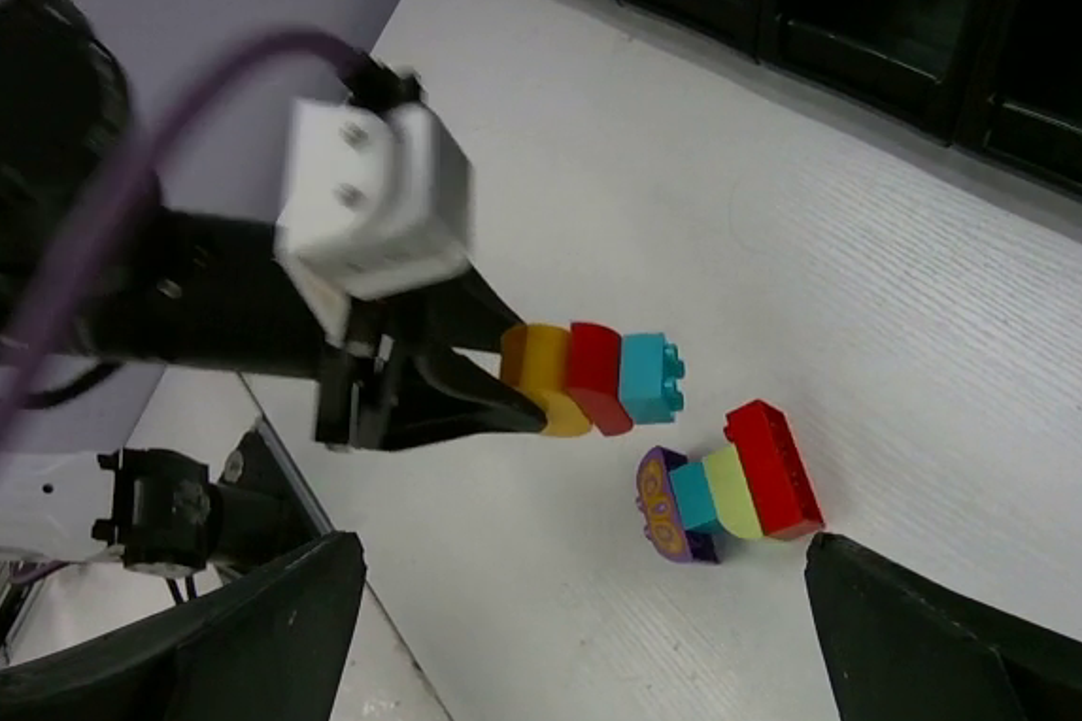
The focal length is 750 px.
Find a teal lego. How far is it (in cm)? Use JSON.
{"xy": [652, 367], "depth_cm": 32.4}
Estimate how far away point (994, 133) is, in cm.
31.2
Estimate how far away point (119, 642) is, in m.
0.09
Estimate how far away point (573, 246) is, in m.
0.49
